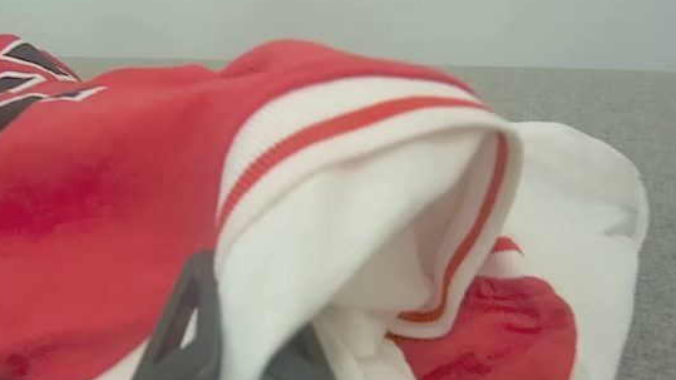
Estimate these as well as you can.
extra camera distance the spot at [50, 368] compared to the garment at [354, 205] - 3.5 centimeters
extra camera distance the spot at [582, 75] compared to the spot at [45, 366] - 21.5 centimeters
extra camera distance the spot at [29, 85] compared to the spot at [411, 122] - 9.7 centimeters
